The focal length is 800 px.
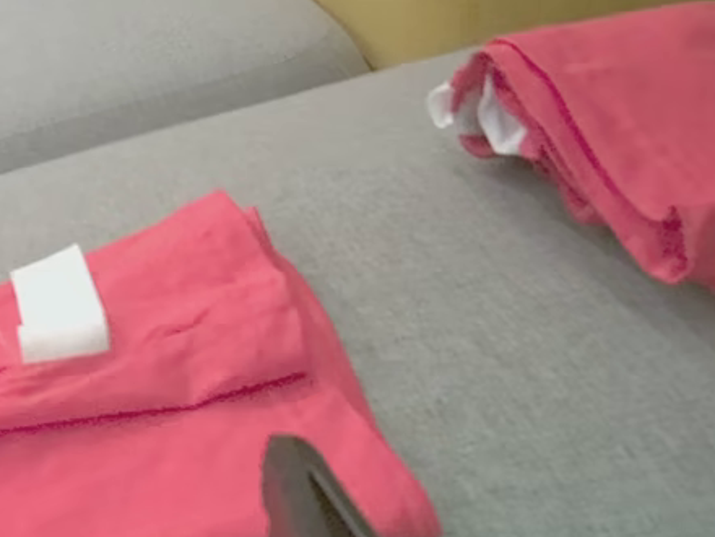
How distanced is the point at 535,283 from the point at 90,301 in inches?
5.17

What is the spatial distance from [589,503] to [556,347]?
0.178ft

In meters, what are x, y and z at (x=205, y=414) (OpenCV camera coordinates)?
(-0.039, 0.038, 0.212)

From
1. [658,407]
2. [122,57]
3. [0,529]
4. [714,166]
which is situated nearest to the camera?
[0,529]

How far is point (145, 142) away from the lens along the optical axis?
416mm

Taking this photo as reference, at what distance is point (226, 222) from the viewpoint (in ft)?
0.854

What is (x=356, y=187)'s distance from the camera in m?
0.331

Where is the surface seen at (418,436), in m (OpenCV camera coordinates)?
(0.015, 0.042, 0.213)

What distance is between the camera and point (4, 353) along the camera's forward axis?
21.7cm

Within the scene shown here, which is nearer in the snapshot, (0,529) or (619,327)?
(0,529)

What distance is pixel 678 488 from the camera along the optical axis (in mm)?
200

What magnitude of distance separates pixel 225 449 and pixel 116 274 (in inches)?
3.17

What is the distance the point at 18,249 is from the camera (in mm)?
309

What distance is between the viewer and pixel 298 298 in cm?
24.9

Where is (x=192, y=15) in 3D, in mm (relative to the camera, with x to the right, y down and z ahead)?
(-140, -216, 713)

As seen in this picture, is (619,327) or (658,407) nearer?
(658,407)

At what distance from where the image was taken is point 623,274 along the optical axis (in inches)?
10.61

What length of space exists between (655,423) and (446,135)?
0.586 ft

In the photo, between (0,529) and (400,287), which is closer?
(0,529)

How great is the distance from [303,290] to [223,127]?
18.7cm

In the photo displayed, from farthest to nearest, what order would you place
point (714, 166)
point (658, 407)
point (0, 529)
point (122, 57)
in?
point (122, 57) > point (714, 166) > point (658, 407) > point (0, 529)

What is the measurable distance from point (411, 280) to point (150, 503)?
11.8 cm

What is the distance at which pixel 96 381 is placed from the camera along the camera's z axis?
208 millimetres
